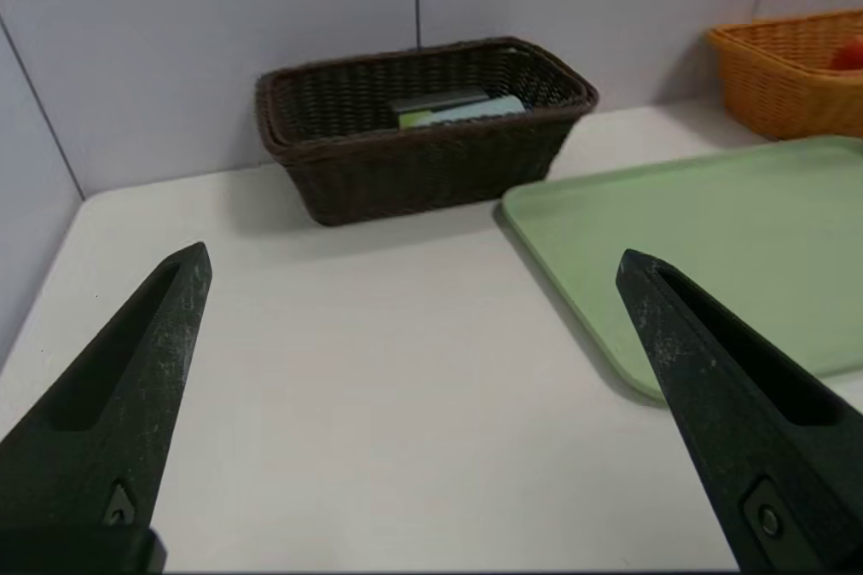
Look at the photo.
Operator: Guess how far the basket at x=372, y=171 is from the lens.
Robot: Somewhere near 47.0 centimetres.
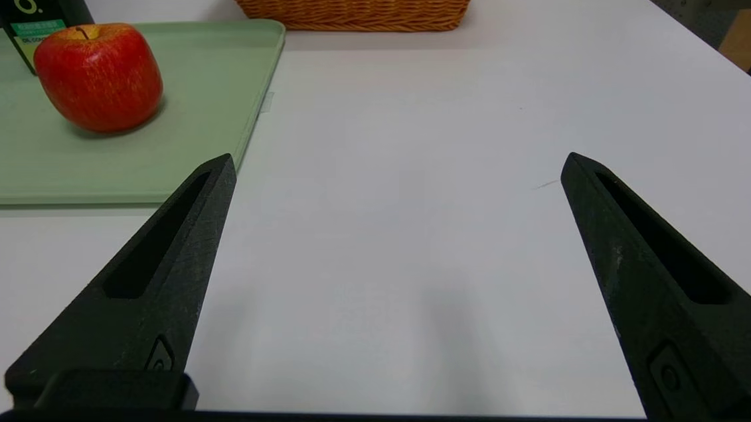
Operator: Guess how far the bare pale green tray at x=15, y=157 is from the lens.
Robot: Somewhere near 30.8 centimetres.
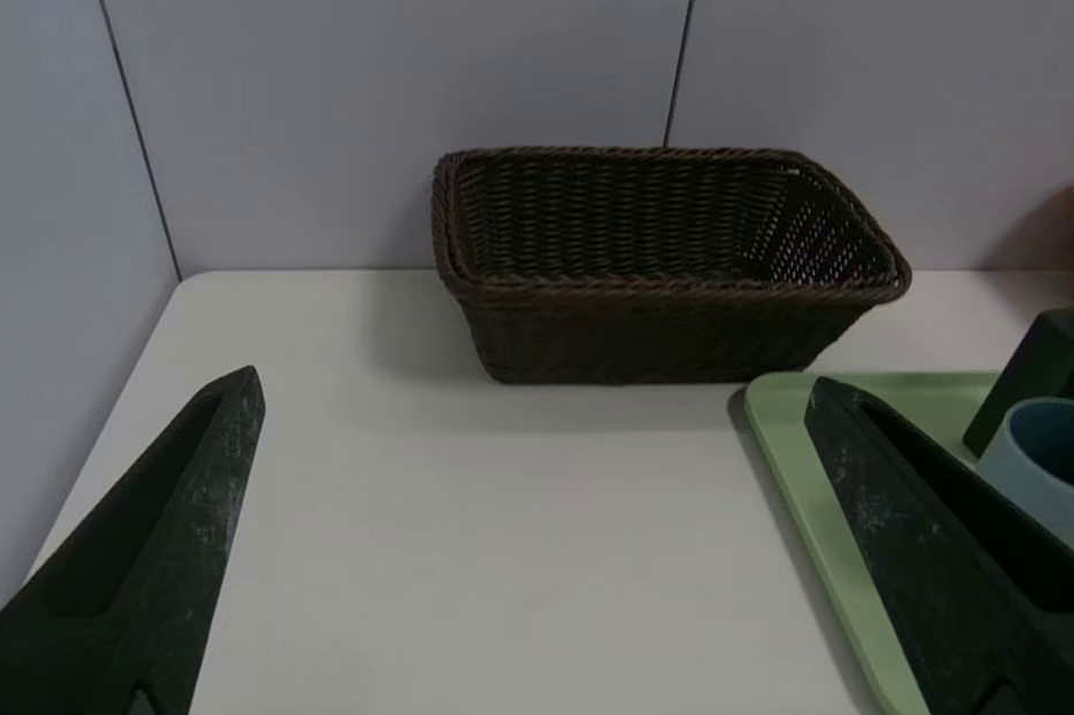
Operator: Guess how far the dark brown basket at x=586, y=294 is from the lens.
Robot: Somewhere near 42.1 centimetres.
